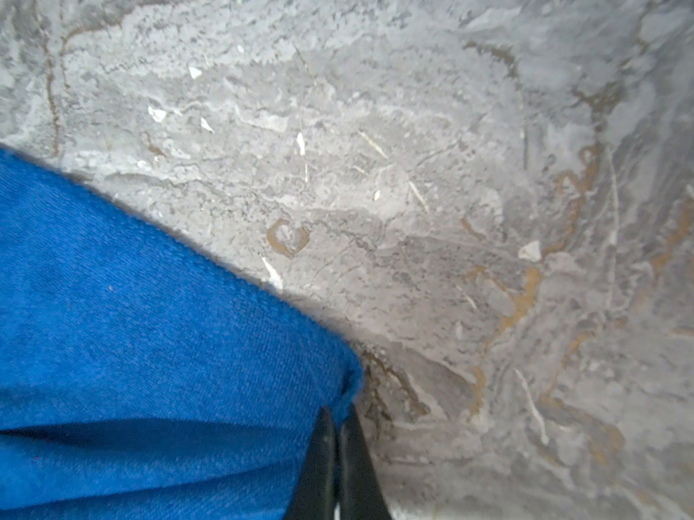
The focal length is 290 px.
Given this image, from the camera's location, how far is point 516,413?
92mm

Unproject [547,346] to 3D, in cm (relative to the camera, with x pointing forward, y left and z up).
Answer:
(8.9, -5.9, -2.4)

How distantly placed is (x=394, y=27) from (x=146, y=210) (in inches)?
4.00

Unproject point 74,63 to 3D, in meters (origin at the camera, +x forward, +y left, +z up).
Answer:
(0.103, 0.102, 0.069)

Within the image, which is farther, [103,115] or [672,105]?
[103,115]

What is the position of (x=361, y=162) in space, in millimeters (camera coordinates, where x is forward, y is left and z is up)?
(93, -4, 29)

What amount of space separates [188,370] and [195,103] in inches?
3.41

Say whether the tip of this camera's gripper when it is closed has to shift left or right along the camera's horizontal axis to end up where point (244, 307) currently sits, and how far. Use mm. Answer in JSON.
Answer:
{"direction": "left", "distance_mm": 30}

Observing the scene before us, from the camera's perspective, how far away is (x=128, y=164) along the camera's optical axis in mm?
103

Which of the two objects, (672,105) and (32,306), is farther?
(32,306)

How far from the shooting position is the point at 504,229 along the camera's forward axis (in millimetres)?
89

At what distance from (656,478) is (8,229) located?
22.7cm

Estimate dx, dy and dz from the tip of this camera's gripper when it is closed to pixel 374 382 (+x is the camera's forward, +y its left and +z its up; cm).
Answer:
(0.1, -1.4, 1.1)

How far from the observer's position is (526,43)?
85 millimetres

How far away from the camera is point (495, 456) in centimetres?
9.3

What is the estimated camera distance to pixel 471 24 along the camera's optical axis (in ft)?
0.282

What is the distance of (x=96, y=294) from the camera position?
101 mm

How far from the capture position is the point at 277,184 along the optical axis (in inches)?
3.79

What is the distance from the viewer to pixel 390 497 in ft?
0.322

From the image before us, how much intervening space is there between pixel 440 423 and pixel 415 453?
0.042 ft

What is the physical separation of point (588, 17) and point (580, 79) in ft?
0.051

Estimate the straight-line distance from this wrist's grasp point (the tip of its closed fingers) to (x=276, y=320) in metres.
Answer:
0.036

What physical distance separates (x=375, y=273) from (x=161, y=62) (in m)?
0.102

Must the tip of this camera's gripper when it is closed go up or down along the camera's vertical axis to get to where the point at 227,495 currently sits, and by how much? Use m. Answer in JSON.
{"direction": "down", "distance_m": 0.025}
